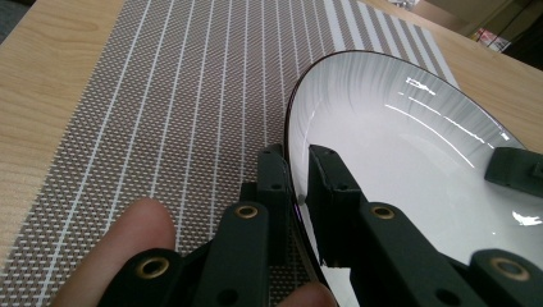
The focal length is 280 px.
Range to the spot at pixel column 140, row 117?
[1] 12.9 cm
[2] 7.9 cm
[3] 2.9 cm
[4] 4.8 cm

1

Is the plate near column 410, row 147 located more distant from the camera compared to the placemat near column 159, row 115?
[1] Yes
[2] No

1

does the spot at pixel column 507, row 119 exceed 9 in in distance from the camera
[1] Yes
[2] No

1

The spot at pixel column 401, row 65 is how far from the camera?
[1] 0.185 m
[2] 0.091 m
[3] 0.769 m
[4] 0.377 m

1

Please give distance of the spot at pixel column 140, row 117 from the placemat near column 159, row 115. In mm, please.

9 mm

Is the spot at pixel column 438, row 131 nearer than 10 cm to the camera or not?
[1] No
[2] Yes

1

